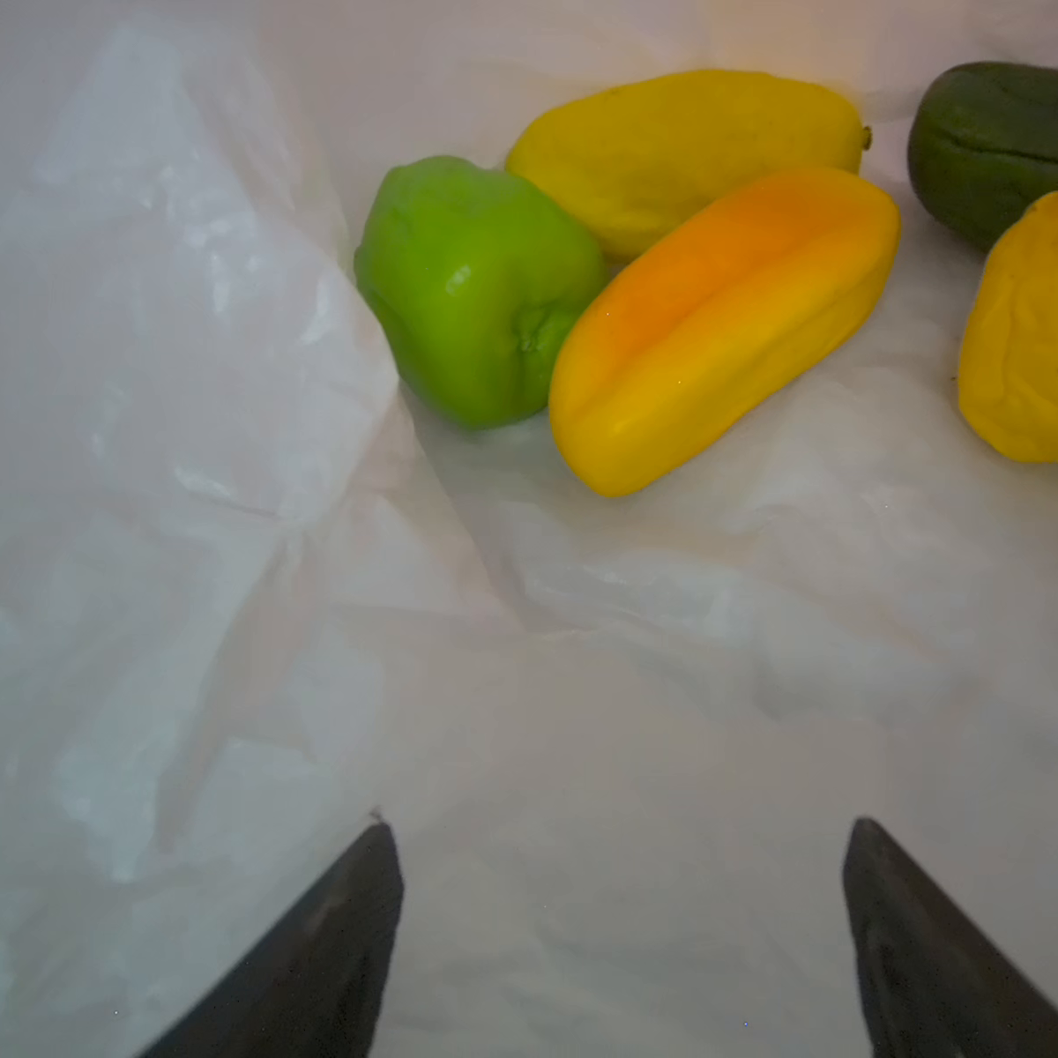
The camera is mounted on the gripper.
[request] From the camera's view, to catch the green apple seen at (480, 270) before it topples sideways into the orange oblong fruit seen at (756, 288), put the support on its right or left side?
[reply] Right
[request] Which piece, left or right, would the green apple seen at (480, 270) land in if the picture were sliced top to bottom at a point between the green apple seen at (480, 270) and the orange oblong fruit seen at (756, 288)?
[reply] Left
